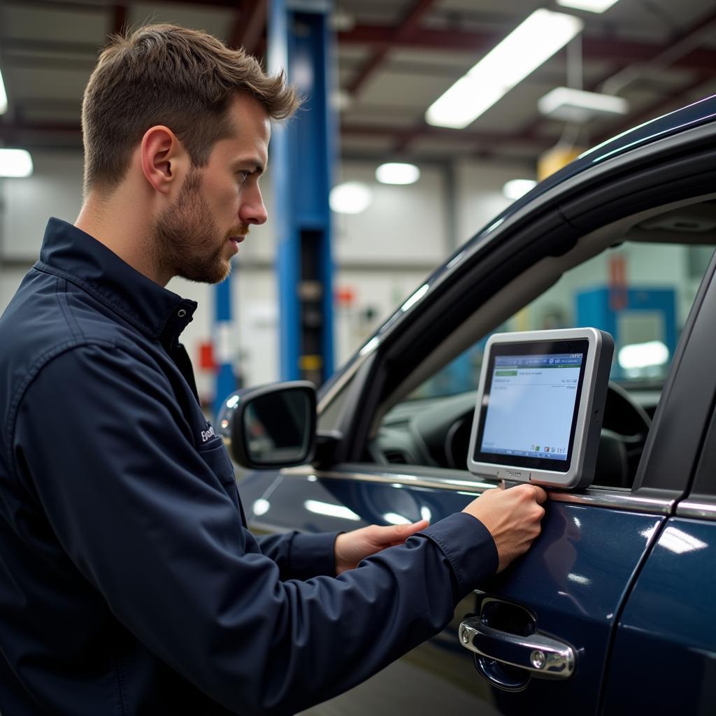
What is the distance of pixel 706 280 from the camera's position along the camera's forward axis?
1.02 m

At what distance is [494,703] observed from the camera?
3.34 feet

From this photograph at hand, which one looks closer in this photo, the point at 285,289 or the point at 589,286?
the point at 285,289

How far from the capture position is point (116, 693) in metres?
0.99

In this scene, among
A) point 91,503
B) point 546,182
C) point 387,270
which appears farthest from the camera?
point 387,270

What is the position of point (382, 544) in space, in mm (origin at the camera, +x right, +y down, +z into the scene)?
(40, 306, 1255)

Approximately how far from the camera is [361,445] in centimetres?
170

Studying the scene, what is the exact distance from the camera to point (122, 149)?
1.14 meters

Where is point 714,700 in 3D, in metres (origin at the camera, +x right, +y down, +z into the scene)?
(0.36, 0.34, 0.77)

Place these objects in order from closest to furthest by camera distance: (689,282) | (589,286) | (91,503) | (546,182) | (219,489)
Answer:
(91,503) → (219,489) → (546,182) → (689,282) → (589,286)

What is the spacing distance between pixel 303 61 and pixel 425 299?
534cm

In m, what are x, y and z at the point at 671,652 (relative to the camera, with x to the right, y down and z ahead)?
(0.33, 0.31, 0.81)

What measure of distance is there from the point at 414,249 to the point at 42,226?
6.45 metres

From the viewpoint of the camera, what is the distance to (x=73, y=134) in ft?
40.5

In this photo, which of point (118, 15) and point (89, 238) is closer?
point (89, 238)

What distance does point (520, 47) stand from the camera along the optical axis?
7.81 m

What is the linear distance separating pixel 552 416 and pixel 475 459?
0.18 meters

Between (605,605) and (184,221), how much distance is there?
78cm

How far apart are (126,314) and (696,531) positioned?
0.78 m

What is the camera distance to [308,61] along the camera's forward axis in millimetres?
6277

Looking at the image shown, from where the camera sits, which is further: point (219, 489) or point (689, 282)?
point (689, 282)

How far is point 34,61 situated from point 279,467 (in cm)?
993

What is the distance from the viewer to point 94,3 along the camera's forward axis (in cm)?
822
